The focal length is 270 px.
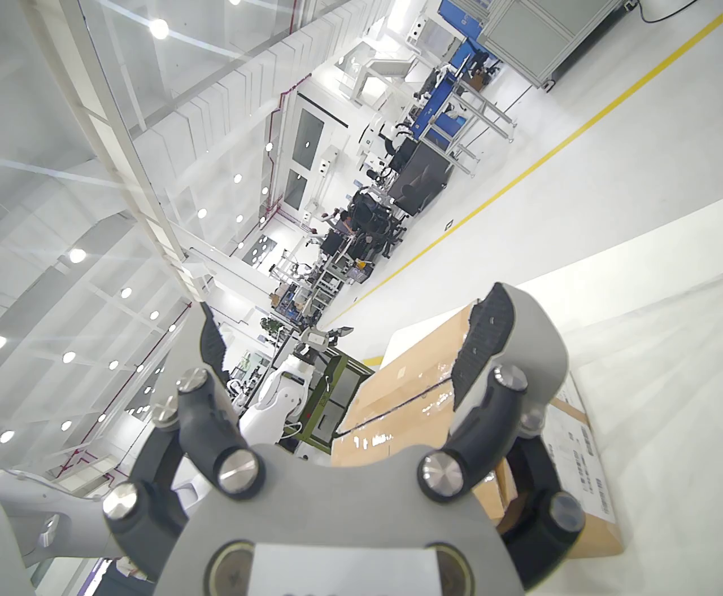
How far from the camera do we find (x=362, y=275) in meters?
5.069

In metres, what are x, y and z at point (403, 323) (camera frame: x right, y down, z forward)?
(0.496, 0.358, 2.667)

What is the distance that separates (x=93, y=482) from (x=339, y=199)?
7.656 m

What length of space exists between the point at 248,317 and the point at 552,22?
6.729 metres

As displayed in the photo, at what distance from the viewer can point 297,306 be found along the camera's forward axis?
19.336 ft

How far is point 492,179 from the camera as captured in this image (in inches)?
106.39

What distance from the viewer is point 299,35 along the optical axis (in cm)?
419.3

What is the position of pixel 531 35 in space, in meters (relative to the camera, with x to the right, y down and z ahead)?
(1.722, -2.415, 2.329)

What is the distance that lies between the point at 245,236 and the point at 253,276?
1.057m

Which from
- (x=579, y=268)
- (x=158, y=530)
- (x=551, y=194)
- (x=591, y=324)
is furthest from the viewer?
(x=551, y=194)

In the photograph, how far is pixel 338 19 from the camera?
14.657 feet

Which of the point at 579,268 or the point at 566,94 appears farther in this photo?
the point at 566,94

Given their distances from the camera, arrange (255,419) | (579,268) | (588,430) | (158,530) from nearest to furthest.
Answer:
(158,530) → (588,430) → (579,268) → (255,419)

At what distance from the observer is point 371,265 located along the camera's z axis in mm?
5087

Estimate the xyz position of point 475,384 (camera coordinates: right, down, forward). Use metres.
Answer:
(0.037, 0.029, 0.080)

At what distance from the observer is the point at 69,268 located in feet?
12.698

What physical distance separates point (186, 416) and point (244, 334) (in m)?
6.702

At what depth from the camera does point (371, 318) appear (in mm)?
3715

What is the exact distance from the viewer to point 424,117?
3302 millimetres

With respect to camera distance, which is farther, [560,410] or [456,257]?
[456,257]

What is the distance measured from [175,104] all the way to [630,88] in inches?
185.34

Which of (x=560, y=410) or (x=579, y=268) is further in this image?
(x=579, y=268)

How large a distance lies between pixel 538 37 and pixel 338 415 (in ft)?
12.502
